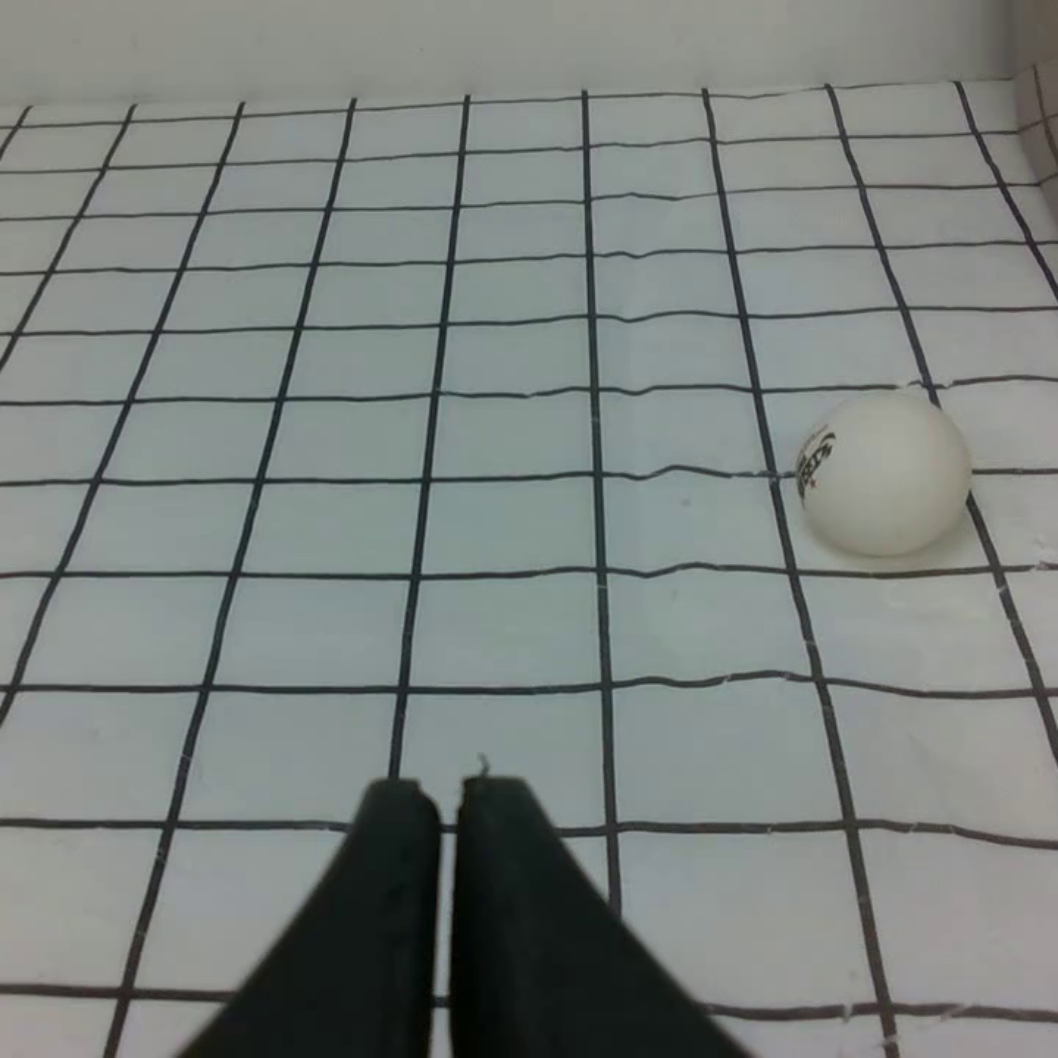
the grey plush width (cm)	not in frame
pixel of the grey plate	not in view
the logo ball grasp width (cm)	4.0
